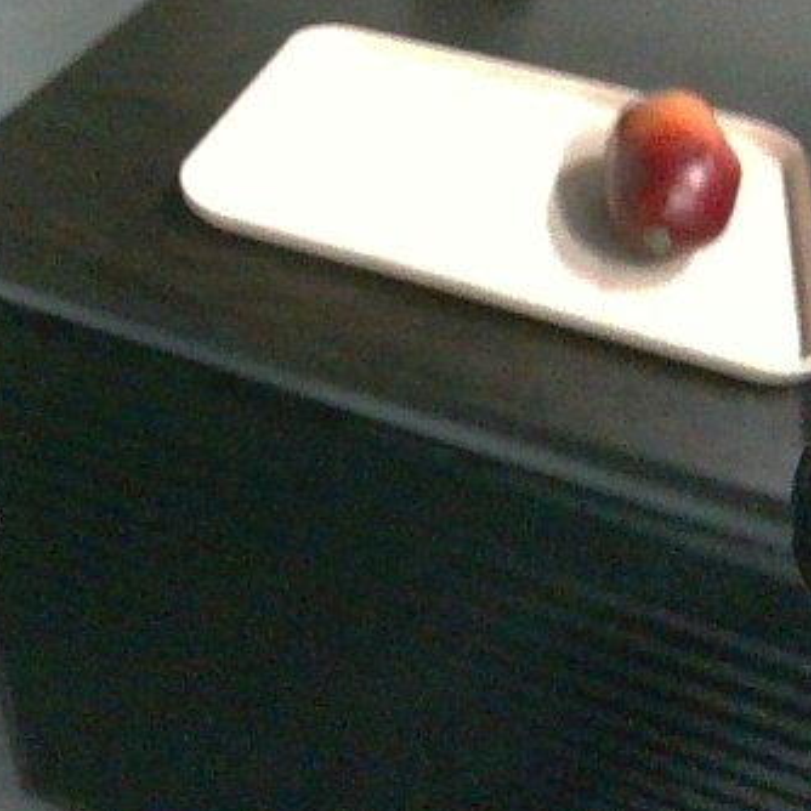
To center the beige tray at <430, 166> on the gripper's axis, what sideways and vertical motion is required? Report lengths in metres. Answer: right by 0.06 m; down by 0.14 m
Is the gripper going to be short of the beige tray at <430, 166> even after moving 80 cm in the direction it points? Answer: no
